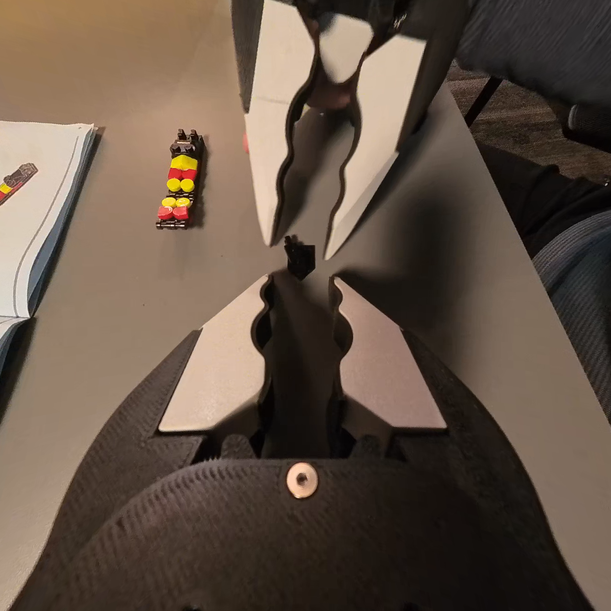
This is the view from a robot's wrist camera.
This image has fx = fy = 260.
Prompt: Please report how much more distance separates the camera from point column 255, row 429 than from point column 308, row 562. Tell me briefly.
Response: 3.2 centimetres behind.

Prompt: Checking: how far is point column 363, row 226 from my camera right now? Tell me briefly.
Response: Maybe 17.0 centimetres.

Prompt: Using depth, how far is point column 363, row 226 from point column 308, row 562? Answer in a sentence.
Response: That's roughly 16.4 centimetres.

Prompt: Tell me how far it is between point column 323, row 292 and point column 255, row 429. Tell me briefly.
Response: Roughly 9.6 centimetres.

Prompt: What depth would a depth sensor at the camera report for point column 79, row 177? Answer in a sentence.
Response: The camera is 16.5 centimetres from point column 79, row 177.

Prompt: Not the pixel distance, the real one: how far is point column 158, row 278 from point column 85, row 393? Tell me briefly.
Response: About 6.9 centimetres apart.

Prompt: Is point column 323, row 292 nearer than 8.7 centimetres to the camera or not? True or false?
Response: False

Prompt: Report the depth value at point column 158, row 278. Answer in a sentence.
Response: The depth is 15.0 centimetres.

